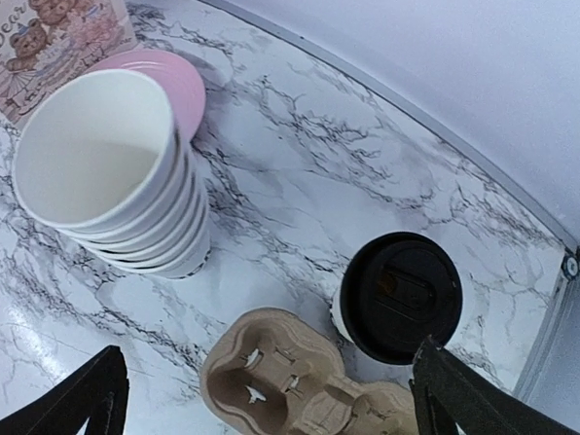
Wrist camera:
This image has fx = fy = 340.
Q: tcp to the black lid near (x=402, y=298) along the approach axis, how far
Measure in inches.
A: Approximately 3.2 in.
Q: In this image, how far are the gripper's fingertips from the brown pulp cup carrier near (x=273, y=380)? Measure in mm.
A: My estimate: 212 mm.
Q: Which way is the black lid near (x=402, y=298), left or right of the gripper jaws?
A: Right.
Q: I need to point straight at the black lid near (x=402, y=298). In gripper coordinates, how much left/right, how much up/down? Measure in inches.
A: The gripper should go 3.2 in to the right and 2.0 in down.
